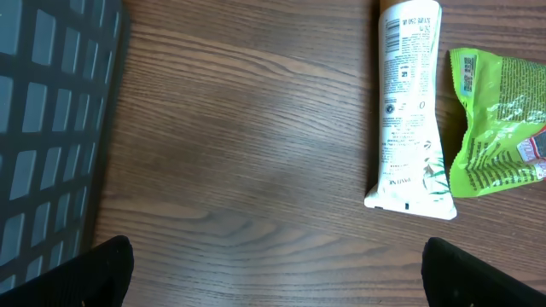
Where does the white tube sit laterally compared with the fingertips? (in m)
0.118m to the right
How far away along the pointing direction is the green snack bag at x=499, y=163 from the gripper fingertips? (in m)
0.153m
Measured only along the gripper's pointing direction, how far away from the fingertips is the white tube? (in m)
0.130m
Check whether the green snack bag lies right of the TCP. (yes/no)
Yes
